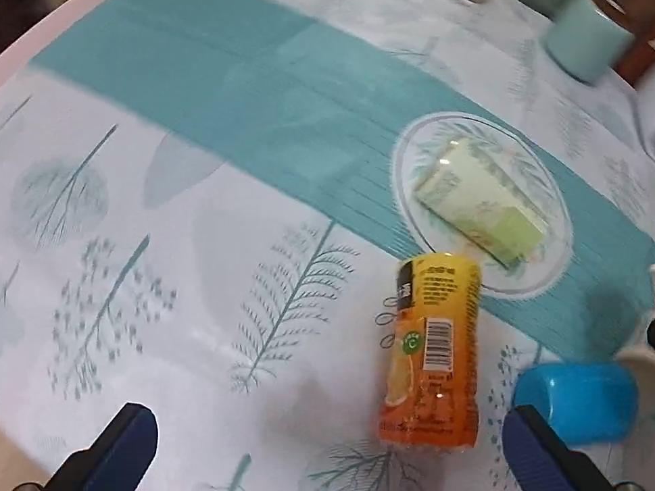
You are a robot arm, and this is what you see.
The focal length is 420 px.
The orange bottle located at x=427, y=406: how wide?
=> about 5.4 cm
